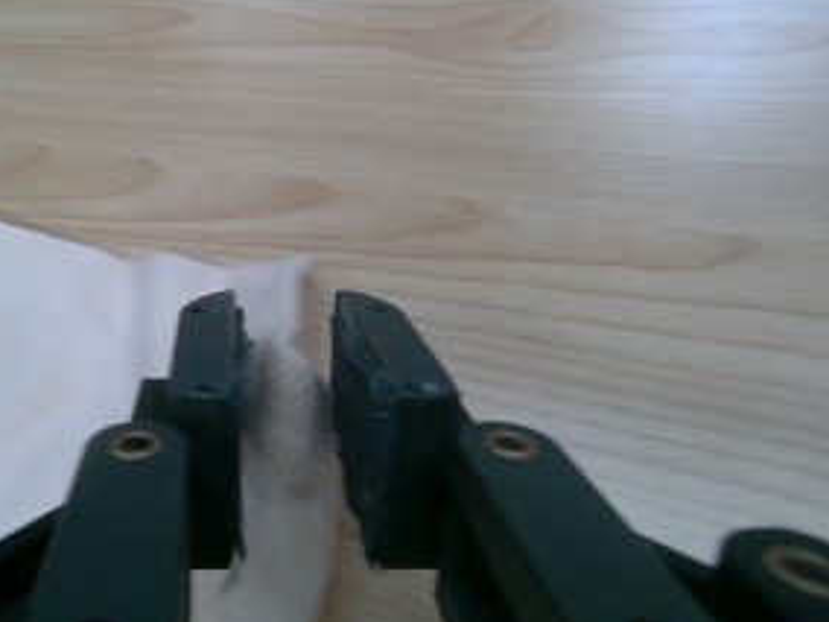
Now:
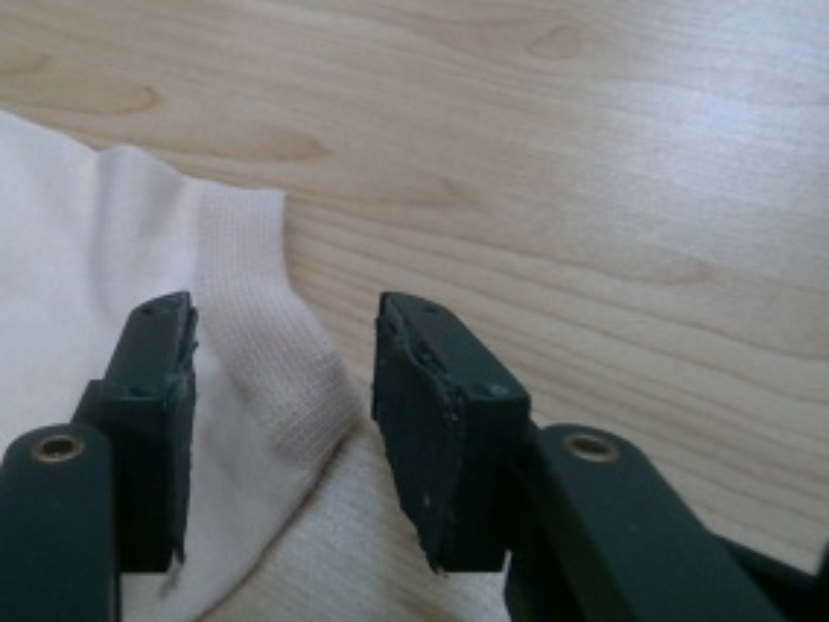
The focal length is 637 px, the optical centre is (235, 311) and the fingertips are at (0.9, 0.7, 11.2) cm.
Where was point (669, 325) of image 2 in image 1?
[717, 310]
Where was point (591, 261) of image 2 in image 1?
[622, 257]
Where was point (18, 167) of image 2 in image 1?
[53, 284]
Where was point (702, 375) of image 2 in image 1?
[762, 357]
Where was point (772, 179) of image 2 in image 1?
[794, 134]
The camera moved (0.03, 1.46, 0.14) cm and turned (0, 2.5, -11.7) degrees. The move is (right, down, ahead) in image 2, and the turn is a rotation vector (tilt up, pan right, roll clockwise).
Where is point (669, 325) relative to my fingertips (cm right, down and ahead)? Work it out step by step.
In image 1: (717, 310)
Lens distortion: small
Without the rotation = (717, 310) rotated by (0, -2.5, 11.7) degrees = (665, 402)
Parallax in y = 402 − 325 = 77 px
Pixels from centre = 402 − 311 = 91 px
Depth = (focal length × move down − pixels from centre × move ahead) / parallax = (637 × 1.46 − 91 × 0.14) / 77 = (930.02 − 12.74) / 77 = 917.28 / 77 = 11.9 cm
Right of the camera = (x − centre x) × depth / focal length = (669 − 235) × 11.9 / 637 = 8.1 cm
Down from the camera = (y − centre y) × depth / focal length = (325 − 311) × 11.9 / 637 = 0.3 cm
Offset = (right, down, depth) − fingertips = (8.1, 0.3, 11.9) − (0.9, 0.7, 11.2) = (7.2, -0.4, 0.7) cm
If I closed now, would that point be between the fingertips? no
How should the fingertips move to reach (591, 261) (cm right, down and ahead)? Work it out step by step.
In image 1: (622, 257)
Lens distortion: small
Without the rotation = (622, 257) rotated by (0, -2.5, 11.7) degrees = (588, 333)
Parallax in y = 333 − 261 = 72 px
Pixels from centre = 333 − 311 = 22 px
Depth = (focal length × move down − pixels from centre × move ahead) / parallax = (637 × 1.46 − 22 × 0.14) / 72 = (930.02 − 3.08) / 72 = 926.94 / 72 = 12.9 cm
Right of the camera = (x − centre x) × depth / focal length = (591 − 235) × 12.9 / 637 = 7.2 cm
Down from the camera = (y − centre y) × depth / focal length = (261 − 311) × 12.9 / 637 = -1.0 cm
Offset = (right, down, depth) − fingertips = (7.2, -1.0, 12.9) − (0.9, 0.7, 11.2) = (6.3, -1.7, 1.7) cm
If I closed now, would that point be between the fingertips? no
